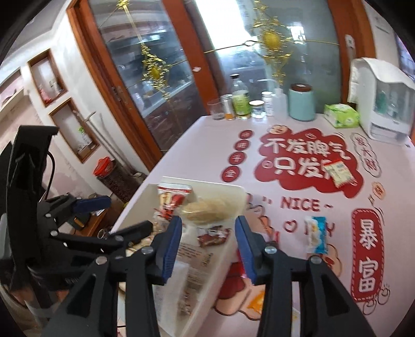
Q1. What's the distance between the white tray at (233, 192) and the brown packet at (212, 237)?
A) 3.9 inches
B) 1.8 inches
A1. A

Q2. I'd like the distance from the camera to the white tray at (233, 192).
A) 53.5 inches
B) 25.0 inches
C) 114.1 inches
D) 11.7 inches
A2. D

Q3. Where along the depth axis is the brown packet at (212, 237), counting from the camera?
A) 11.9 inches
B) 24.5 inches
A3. A

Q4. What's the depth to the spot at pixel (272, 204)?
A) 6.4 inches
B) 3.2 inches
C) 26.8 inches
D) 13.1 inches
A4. D

